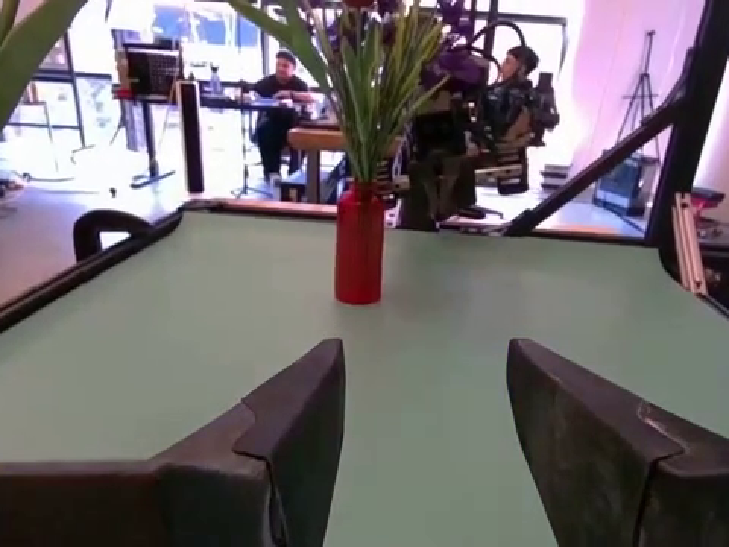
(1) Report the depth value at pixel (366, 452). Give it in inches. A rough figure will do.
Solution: 13
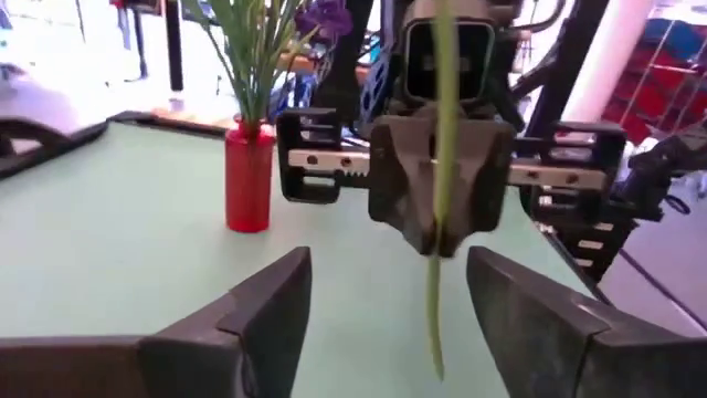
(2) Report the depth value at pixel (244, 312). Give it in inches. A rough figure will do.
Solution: 3
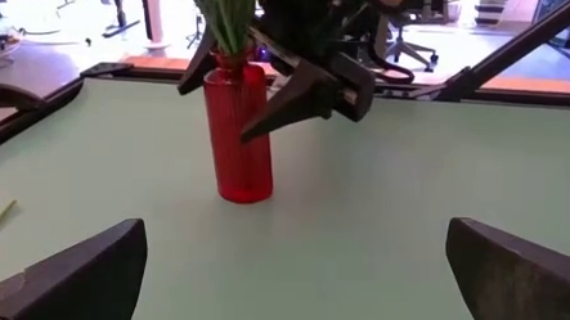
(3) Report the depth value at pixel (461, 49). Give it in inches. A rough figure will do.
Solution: 132
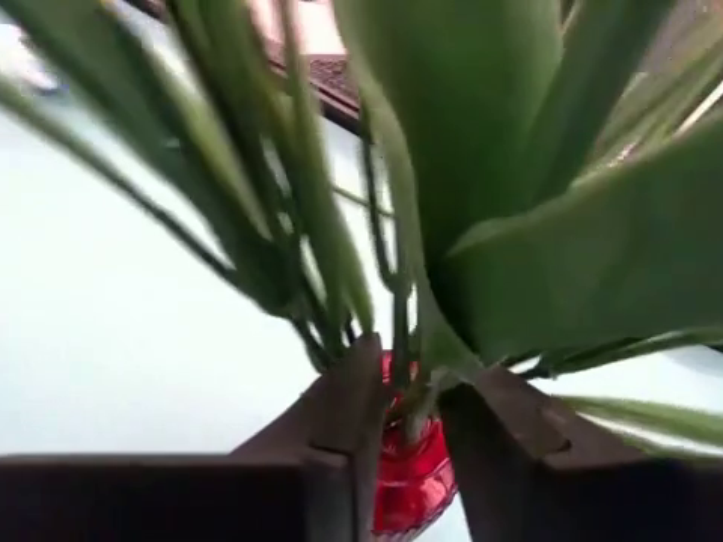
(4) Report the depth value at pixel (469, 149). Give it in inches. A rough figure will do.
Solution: 3
